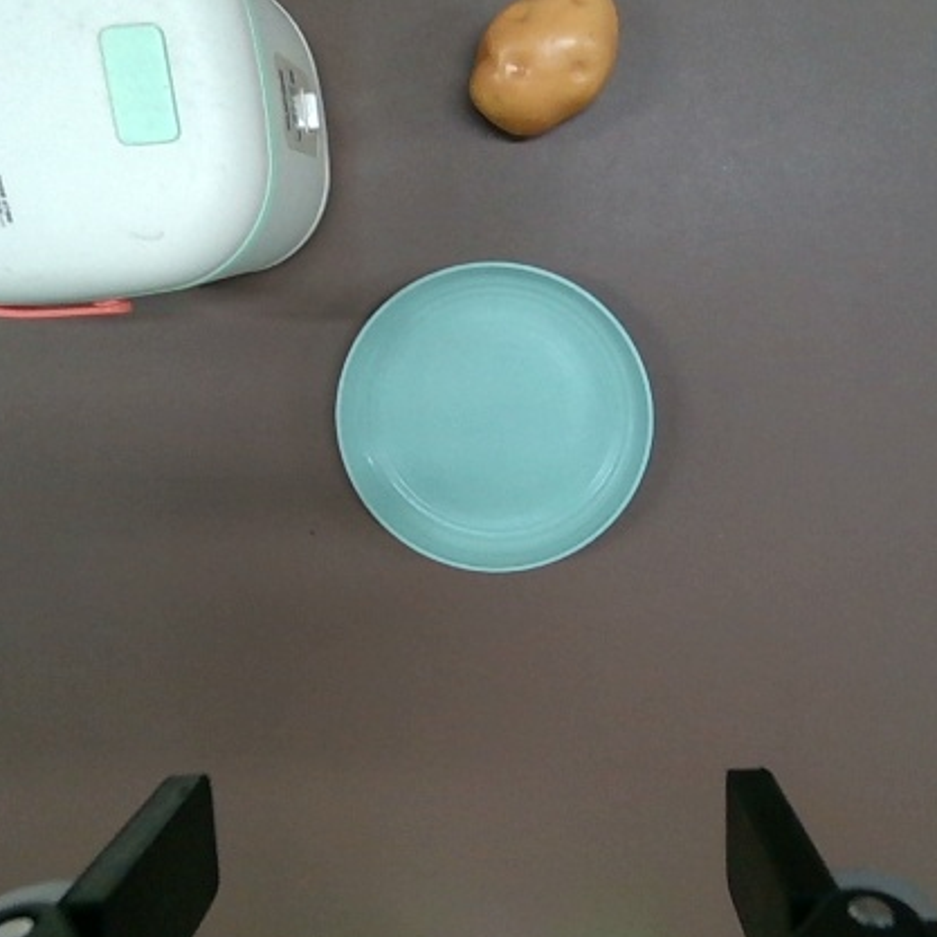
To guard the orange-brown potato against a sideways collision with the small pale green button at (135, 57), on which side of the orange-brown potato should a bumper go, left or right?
Left
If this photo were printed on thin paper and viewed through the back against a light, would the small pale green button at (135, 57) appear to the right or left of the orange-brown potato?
Right
